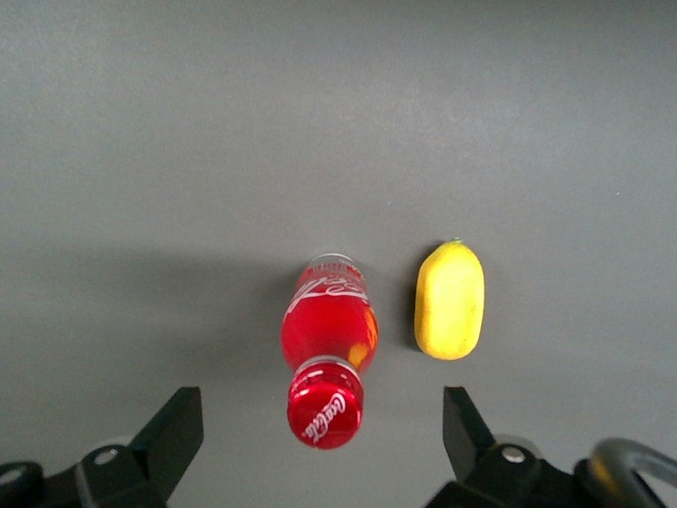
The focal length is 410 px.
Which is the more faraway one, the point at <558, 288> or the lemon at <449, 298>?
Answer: point at <558, 288>
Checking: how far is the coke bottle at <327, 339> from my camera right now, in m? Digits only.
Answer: 0.178
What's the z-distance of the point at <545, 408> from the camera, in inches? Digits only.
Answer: 13.4
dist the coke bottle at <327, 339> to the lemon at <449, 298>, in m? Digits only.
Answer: 0.125
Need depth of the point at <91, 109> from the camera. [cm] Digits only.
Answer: 29.7
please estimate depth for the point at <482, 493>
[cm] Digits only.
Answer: 7.9
